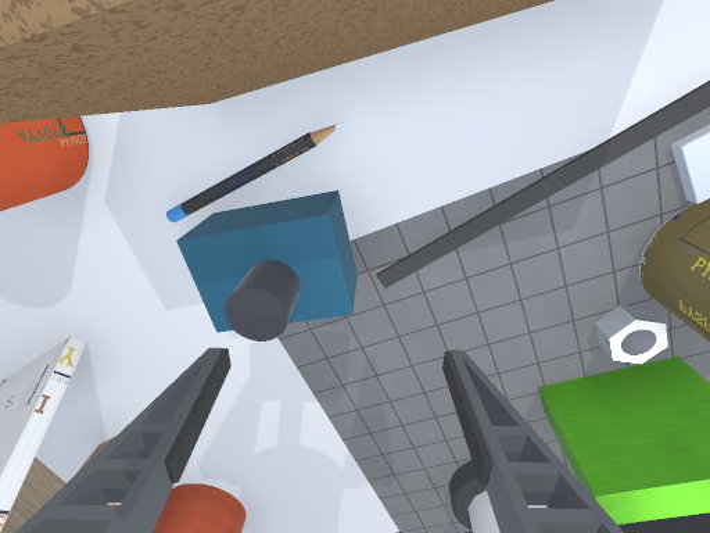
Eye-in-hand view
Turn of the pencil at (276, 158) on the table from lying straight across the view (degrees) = 27
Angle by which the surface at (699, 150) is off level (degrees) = 0
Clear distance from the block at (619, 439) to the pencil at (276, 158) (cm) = 23
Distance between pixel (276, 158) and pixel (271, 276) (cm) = 7
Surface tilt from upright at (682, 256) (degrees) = 0
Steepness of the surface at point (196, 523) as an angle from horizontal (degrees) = 90
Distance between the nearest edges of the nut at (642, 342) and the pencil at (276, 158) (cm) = 21
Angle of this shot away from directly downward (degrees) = 27
